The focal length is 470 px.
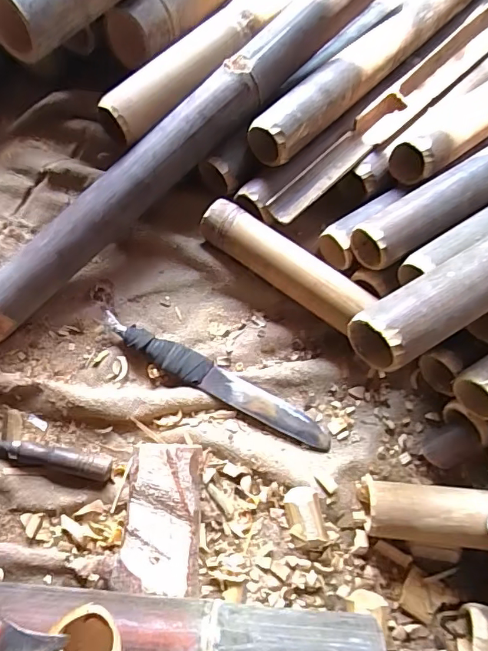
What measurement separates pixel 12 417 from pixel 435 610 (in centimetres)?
48.2

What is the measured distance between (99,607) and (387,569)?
0.29 meters

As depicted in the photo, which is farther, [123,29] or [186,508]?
[123,29]

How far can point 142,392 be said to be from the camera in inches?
20.44

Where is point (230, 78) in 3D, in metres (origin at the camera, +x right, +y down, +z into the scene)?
(-0.019, -0.275, 0.538)

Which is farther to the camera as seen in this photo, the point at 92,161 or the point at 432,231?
the point at 92,161

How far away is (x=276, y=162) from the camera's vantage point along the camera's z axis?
1.836 ft

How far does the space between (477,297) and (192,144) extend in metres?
0.33

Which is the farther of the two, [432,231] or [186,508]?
[432,231]

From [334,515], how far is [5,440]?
361mm

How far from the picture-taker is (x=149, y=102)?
1.727 ft

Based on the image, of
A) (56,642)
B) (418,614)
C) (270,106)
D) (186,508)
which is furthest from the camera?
(270,106)

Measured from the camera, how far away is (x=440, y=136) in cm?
55.7

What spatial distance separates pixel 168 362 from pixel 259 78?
335mm

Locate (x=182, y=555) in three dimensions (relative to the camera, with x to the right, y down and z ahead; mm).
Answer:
(-59, 216, 432)

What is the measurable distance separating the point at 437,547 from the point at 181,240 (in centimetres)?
42.9

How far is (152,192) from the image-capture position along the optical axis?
52.5 cm

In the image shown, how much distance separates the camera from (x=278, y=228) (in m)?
0.57

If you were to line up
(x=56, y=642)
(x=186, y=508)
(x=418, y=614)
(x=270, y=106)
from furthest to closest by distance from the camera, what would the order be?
(x=270, y=106), (x=418, y=614), (x=186, y=508), (x=56, y=642)

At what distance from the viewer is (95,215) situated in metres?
0.50

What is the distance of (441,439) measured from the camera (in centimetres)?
54.1

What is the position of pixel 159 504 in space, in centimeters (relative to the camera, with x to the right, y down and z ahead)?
(-8.3, 17.2, 44.2)

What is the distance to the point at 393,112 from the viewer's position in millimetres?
618
